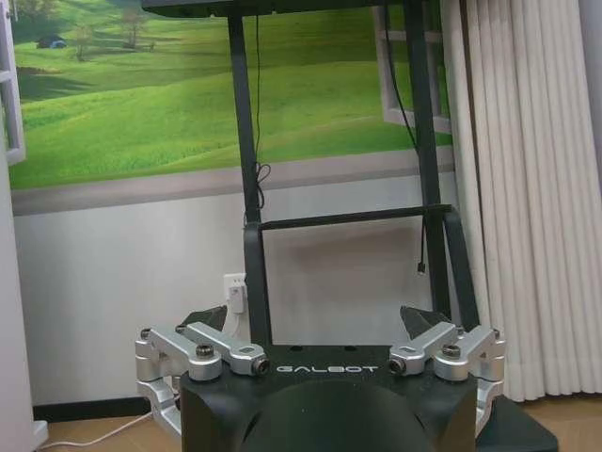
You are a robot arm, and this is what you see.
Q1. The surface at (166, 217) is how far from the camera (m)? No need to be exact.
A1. 1.19

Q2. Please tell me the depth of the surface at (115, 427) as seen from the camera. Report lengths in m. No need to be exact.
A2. 1.13

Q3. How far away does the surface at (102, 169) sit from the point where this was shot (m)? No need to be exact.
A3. 1.19

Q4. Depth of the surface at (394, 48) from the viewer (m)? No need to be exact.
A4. 1.17

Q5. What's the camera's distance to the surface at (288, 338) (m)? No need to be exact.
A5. 1.19

